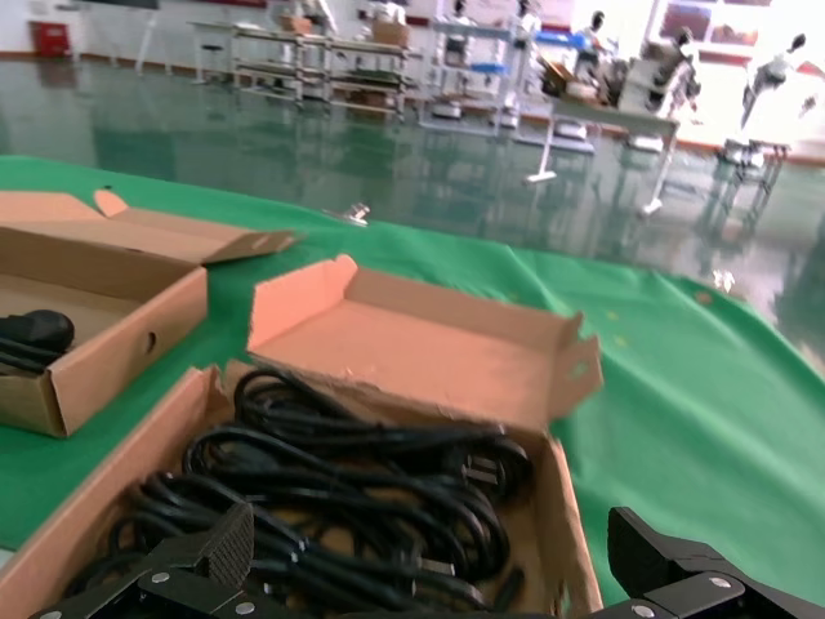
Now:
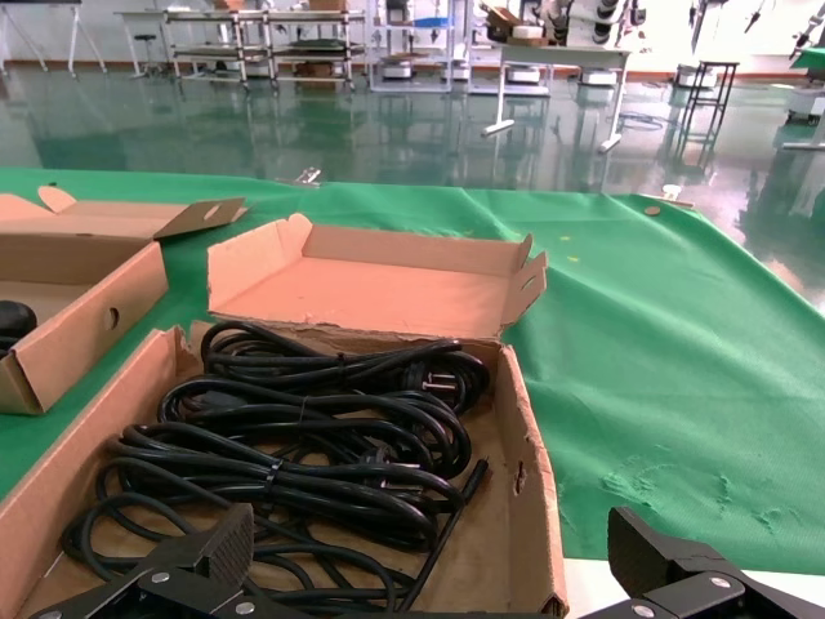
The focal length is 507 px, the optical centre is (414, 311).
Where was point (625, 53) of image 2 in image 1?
[676, 123]
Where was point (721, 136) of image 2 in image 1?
[764, 216]
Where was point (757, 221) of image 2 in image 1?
[794, 308]
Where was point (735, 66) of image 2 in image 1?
[785, 149]
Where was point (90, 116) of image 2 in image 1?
[148, 114]
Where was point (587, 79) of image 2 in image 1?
[633, 141]
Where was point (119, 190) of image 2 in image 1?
[170, 201]
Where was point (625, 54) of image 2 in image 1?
[676, 125]
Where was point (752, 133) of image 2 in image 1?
[795, 217]
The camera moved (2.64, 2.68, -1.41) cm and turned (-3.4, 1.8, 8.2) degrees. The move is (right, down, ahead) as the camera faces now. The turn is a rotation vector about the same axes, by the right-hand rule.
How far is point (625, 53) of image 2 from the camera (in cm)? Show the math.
Match in image 1: (676, 123)
Lens distortion: small
Without the rotation = (676, 123) rotated by (3.4, -1.8, -8.2) degrees = (631, 56)
Shift in x = 631 − 625 = 6 px, too small to triangulate
Depth ≈ 256.9 cm
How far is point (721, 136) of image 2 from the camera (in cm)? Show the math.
Match in image 1: (764, 216)
Lens distortion: small
Without the rotation = (764, 216) rotated by (3.4, -1.8, -8.2) degrees = (727, 139)
Shift in x = 727 − 721 = 6 px, too small to triangulate
Depth ≈ 323.9 cm
